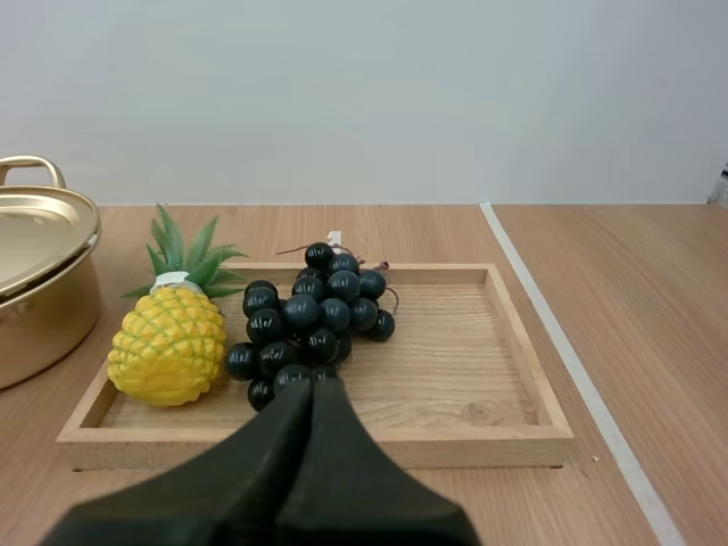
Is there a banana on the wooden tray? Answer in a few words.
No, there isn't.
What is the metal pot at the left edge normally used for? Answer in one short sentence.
It is normally used for cooking food.
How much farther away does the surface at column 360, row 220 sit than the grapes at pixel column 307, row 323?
8.3 inches
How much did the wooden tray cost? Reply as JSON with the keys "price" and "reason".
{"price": null, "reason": "The photo can't show what the tray cost."}
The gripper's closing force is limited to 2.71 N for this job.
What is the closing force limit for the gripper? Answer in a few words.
2.71 N
